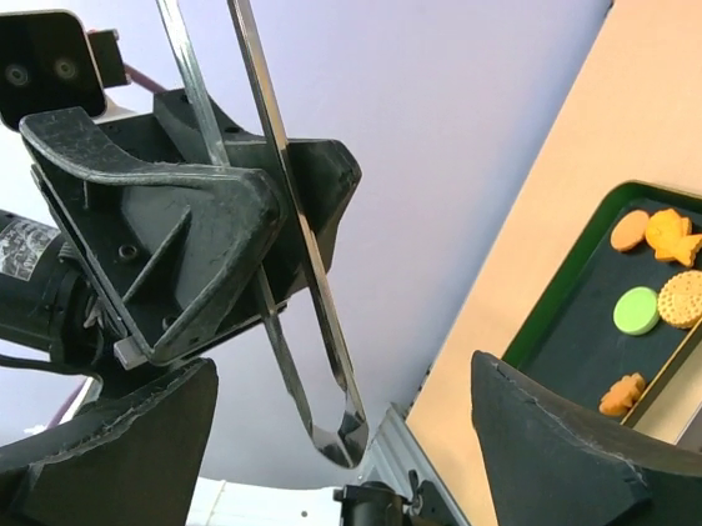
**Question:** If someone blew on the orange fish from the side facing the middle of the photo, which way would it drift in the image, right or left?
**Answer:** Right.

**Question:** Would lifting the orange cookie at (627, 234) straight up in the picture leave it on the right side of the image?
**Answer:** Yes.

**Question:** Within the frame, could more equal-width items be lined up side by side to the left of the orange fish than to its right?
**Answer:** Yes.

